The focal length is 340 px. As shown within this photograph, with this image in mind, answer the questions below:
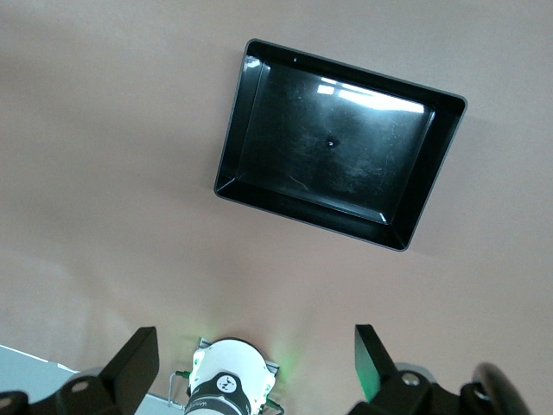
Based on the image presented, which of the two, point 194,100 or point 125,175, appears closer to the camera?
point 194,100

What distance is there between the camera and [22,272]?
758 mm

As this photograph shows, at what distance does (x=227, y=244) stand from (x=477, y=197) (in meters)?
0.466

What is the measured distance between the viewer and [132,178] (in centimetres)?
65.9

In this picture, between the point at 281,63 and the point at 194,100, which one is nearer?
the point at 281,63

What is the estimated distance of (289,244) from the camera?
651 millimetres

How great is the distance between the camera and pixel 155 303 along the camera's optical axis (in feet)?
2.392

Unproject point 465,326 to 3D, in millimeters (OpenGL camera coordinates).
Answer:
(361, -227, -642)

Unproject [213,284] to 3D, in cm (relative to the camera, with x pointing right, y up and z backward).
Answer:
(-13.5, -15.6, -69.5)

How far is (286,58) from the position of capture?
21.06 inches

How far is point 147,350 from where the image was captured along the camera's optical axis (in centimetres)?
13.8

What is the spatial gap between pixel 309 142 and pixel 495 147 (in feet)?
1.021

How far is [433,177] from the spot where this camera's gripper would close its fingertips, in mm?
432

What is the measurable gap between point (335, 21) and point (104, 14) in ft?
1.322

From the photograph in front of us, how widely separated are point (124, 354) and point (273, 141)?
51.6cm

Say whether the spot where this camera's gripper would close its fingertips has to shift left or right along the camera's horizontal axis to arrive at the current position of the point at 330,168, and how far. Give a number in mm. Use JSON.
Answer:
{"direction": "right", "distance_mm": 104}

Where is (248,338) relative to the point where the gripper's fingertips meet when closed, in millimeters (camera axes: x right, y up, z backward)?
(-54, -219, -555)

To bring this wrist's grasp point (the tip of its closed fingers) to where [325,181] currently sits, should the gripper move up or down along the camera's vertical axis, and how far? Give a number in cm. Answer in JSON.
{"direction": "up", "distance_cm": 11.0}

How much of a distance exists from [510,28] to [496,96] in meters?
0.098

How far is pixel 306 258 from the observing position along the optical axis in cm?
65.4

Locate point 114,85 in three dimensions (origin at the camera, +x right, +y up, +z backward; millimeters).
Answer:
(-304, 229, -614)

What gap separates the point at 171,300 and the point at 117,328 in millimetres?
163

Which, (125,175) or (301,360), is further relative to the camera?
(301,360)

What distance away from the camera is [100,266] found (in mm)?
724

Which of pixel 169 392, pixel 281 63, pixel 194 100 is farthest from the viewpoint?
pixel 169 392

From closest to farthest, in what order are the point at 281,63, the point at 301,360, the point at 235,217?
1. the point at 281,63
2. the point at 235,217
3. the point at 301,360

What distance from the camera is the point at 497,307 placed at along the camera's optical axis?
62.3 cm
